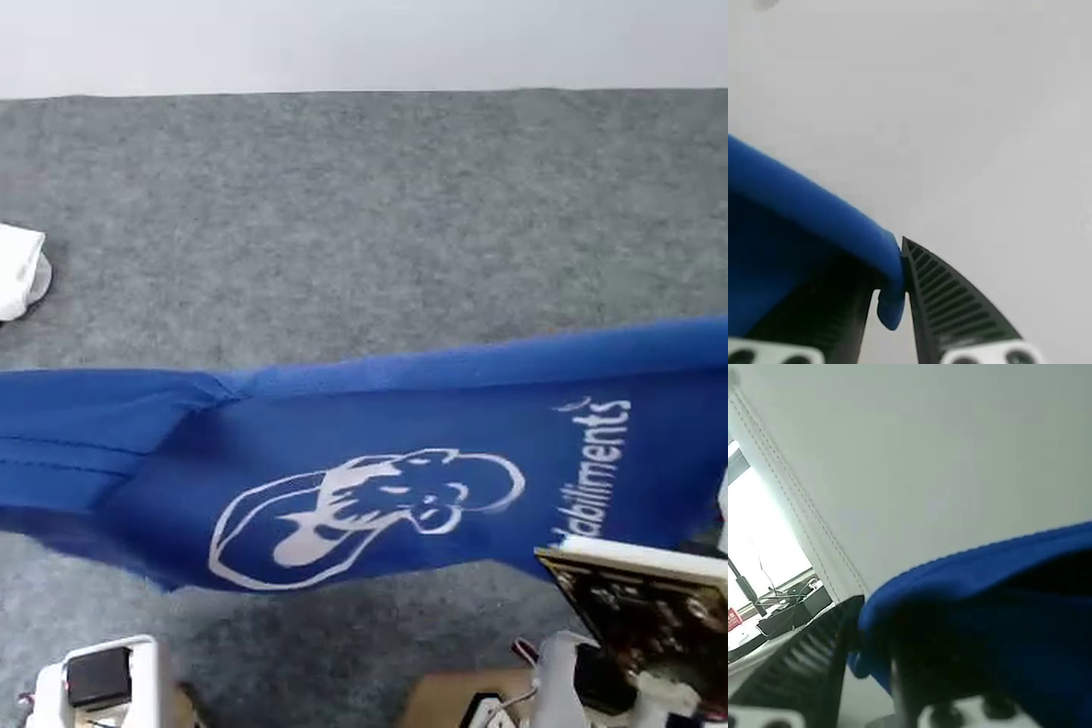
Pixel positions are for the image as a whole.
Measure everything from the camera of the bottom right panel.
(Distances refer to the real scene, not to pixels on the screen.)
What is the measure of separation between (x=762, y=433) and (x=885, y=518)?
0.305m

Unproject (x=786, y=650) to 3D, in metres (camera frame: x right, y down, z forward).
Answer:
(-0.036, 0.030, 0.098)

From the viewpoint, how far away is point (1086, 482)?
0.553m

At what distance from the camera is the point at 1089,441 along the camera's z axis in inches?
21.15

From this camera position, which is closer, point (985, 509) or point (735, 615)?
point (985, 509)

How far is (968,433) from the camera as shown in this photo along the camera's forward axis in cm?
57.8

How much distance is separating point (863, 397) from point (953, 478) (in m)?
0.217

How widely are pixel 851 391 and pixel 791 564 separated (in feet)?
1.880

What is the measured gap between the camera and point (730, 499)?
0.996 meters

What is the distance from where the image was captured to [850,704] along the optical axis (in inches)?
31.43

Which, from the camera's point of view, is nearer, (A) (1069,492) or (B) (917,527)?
(A) (1069,492)

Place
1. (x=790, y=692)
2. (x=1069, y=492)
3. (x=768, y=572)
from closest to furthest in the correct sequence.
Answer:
(x=790, y=692), (x=1069, y=492), (x=768, y=572)

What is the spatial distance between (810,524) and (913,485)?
0.760 ft

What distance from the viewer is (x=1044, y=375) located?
0.529 metres

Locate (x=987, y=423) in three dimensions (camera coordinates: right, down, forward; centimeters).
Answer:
(12.4, -19.9, 56.7)

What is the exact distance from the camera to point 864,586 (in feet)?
2.288

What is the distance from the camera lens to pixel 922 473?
2.012 ft
